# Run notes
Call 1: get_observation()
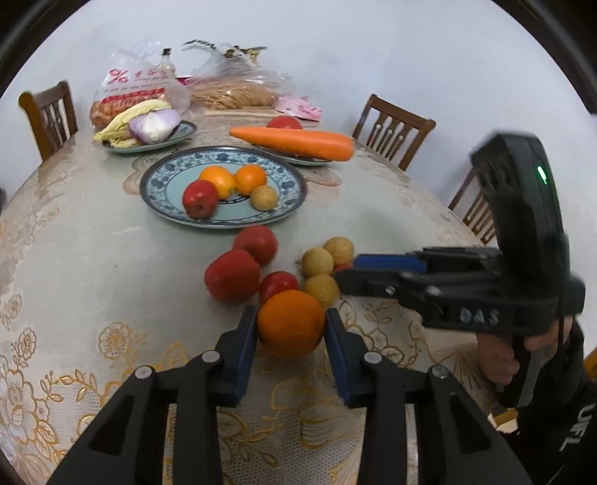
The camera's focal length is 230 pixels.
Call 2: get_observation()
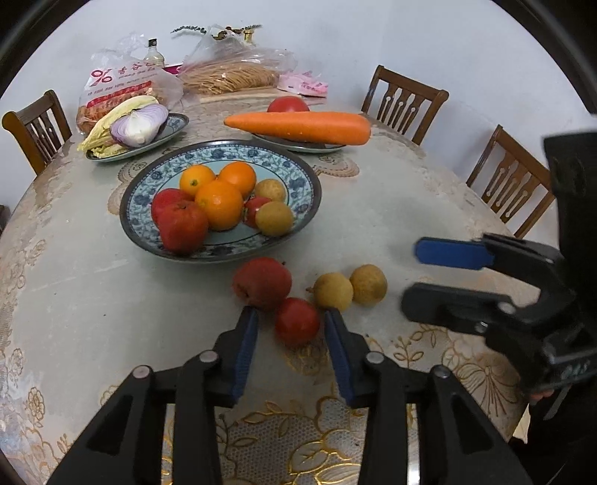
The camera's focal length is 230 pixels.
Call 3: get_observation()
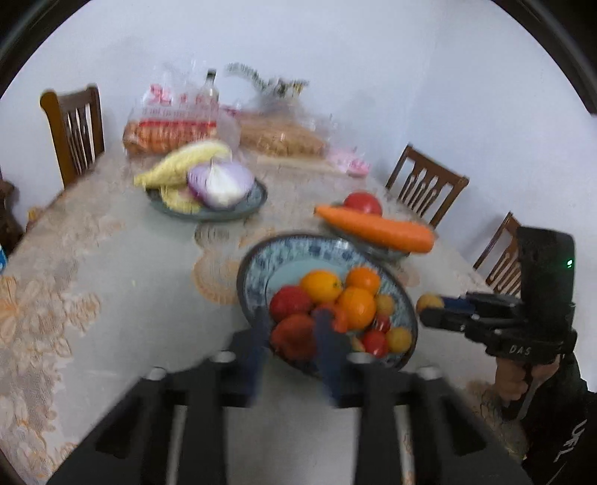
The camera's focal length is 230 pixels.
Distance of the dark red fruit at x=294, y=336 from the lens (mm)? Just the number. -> 134
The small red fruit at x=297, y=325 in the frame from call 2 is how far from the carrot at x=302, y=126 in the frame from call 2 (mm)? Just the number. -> 229
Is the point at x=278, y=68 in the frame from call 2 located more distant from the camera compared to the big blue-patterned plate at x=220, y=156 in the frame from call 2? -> Yes.
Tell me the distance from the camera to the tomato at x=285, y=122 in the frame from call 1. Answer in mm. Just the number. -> 328
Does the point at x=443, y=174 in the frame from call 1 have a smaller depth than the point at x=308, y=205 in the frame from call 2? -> No.
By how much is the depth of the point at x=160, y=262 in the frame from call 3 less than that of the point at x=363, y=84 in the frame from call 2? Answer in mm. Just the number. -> 916
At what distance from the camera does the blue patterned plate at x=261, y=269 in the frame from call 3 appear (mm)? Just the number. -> 209
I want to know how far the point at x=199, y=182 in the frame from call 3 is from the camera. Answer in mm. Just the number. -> 241
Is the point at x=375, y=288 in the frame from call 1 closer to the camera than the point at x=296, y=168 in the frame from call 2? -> Yes.
